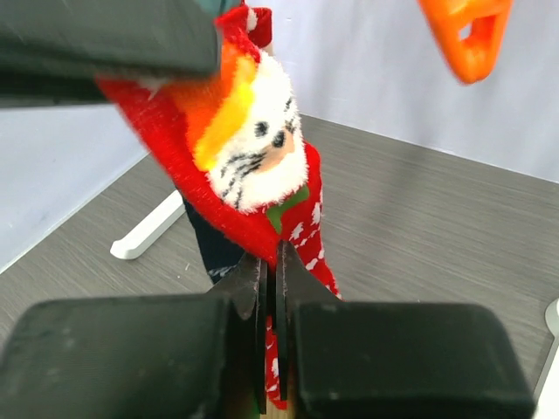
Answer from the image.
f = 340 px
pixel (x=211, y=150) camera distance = 0.098 m
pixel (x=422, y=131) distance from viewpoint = 0.542 m
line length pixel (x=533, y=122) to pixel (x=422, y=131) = 0.145 m
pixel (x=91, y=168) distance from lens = 0.623 m
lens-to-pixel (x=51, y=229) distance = 0.597 m
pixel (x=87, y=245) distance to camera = 0.508 m
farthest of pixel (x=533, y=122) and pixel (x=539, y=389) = Pixel (x=533, y=122)
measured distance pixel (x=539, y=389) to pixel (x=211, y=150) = 0.379 m
